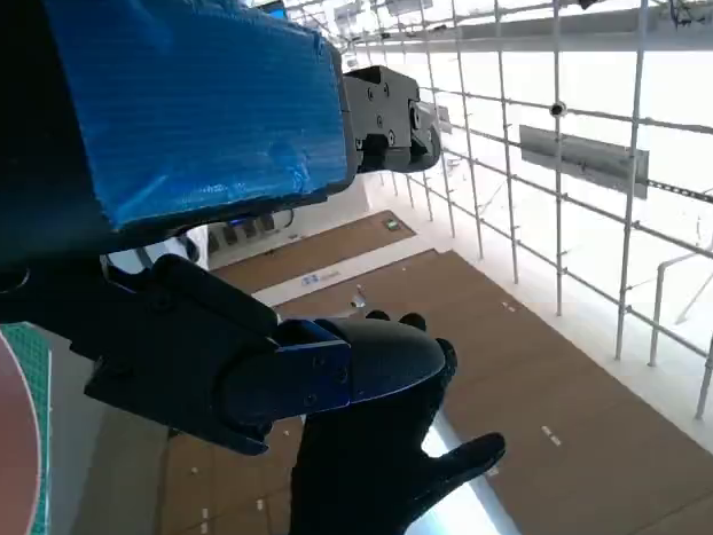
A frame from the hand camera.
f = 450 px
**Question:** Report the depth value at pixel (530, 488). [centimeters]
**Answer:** Approximately 209.5 centimeters.

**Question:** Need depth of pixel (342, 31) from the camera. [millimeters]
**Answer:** Pixel (342, 31) sits about 4637 millimeters away.

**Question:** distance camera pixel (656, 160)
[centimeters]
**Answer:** It's roughly 243.9 centimeters from the lens.

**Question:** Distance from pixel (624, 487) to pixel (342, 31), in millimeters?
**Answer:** Straight line: 4538 millimeters.

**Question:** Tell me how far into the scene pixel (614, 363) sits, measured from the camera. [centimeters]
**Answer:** Depth: 276.3 centimeters.

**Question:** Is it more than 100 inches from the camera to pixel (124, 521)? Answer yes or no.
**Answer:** no

